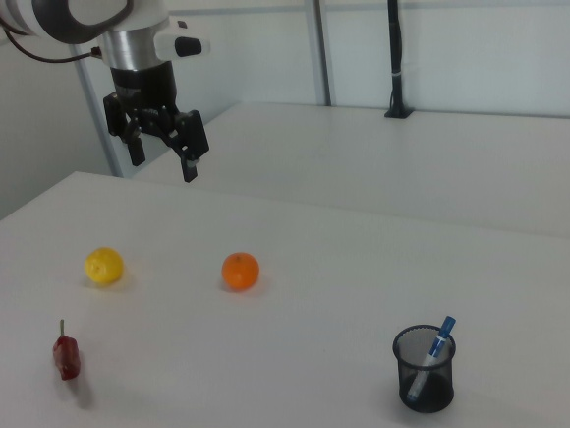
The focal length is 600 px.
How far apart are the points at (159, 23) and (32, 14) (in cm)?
15.2
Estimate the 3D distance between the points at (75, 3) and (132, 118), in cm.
21.2
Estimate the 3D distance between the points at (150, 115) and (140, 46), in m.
0.107
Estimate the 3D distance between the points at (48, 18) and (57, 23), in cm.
0.9
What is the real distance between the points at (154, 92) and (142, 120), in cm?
6.5
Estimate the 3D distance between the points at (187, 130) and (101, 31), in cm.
16.3
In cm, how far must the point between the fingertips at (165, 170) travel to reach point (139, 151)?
4.9
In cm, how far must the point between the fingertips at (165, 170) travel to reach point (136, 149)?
5.1
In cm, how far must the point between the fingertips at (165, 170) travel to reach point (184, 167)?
5.4
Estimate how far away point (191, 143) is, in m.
0.774
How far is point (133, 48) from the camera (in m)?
0.693
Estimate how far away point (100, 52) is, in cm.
71.7
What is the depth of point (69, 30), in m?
0.602
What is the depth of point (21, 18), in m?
0.599
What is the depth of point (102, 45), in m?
0.700
